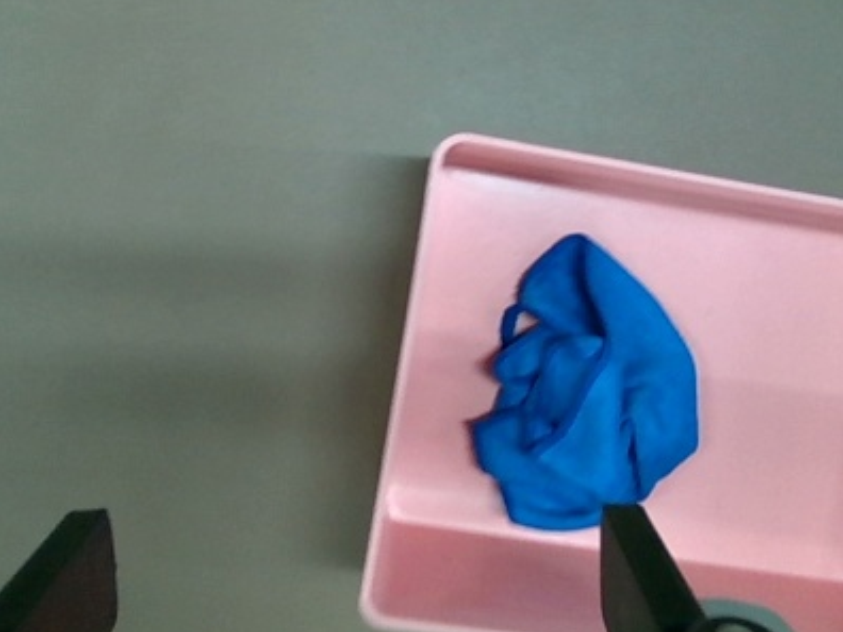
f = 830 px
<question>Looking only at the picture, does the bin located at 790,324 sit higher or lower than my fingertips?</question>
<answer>Higher.</answer>
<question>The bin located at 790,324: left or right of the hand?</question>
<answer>Right.</answer>
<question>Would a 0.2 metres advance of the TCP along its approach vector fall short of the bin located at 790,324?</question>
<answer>Yes.</answer>
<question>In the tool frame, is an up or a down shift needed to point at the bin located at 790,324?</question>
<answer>Down.</answer>
